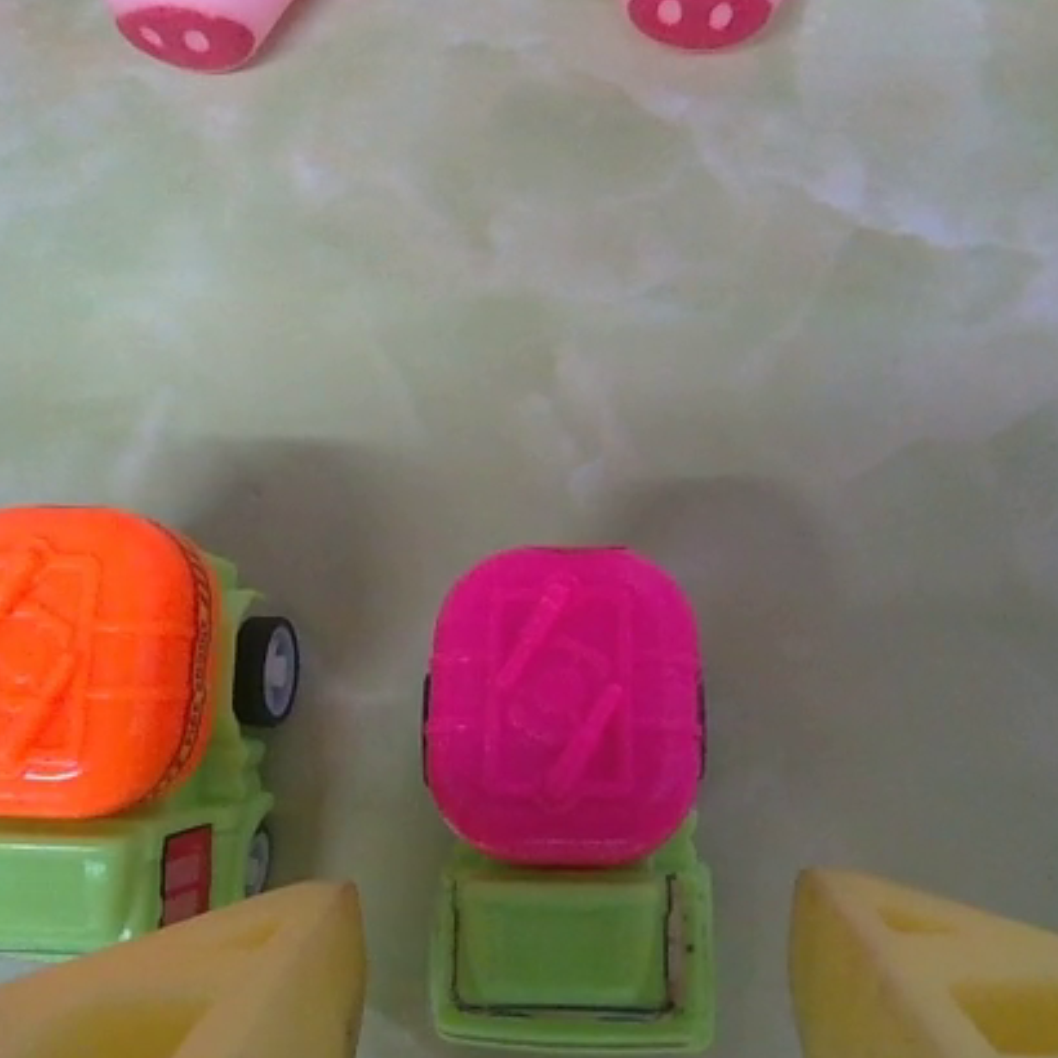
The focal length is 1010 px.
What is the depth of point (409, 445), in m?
0.129
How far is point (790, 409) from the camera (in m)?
0.127
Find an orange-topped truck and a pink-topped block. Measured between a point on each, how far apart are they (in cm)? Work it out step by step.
Orange-topped truck: pixel (96, 669), depth ≈ 9.1 cm
Pink-topped block: pixel (566, 651), depth ≈ 9.0 cm
Gap in the image plane ≈ 4.3 cm
Depth gap = 9.1 - 9.0 = 0.1 cm
Total distance = sqrt(gap in the image plane^2 + depth gap^2) = sqrt(4.3^2 + 0.1^2) = 4.3 cm
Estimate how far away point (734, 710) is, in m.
0.121
